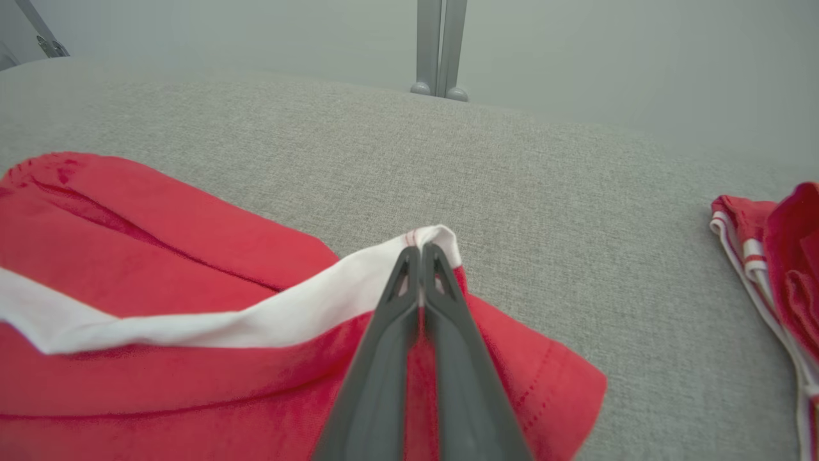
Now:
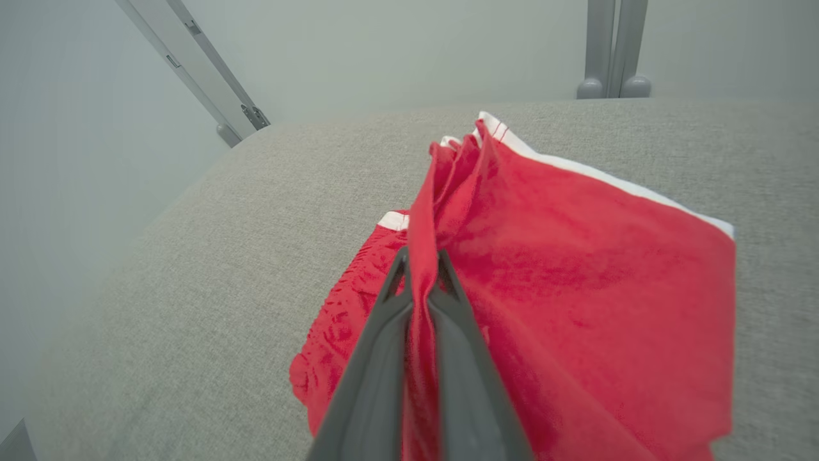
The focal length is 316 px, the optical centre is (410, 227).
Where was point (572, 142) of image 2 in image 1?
[345, 116]
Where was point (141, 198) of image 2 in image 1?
out of view
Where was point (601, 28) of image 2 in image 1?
[428, 36]
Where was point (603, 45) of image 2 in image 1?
[430, 53]
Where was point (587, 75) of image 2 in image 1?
[418, 78]
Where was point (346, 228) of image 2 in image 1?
hidden
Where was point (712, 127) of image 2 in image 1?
[458, 121]
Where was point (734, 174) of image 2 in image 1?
[454, 157]
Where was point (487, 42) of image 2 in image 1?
[330, 24]
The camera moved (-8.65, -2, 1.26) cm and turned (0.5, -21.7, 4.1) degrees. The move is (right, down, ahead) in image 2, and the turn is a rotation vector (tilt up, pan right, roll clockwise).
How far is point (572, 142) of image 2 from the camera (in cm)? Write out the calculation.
Match in image 1: (345, 116)
Lens distortion: small
With the camera's turn undone = (345, 116) rotated by (-0.5, 21.7, -4.1) degrees = (458, 121)
Disparity in x = 458 - 572 = -114 px
Pixels from centre = 458 - 410 = 48 px
Depth = (focal length × move right - pixels from centre × move ahead) / disparity = (316 × (-8.65) - 48 × 1.26) / (-114) = (-2733.4 - 60.48) / (-114) = -2793.88 / (-114) = 24.5 cm
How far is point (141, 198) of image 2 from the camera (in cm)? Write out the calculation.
Match in image 1: out of view, so can't triangulate
Depth ≈ 83.0 cm
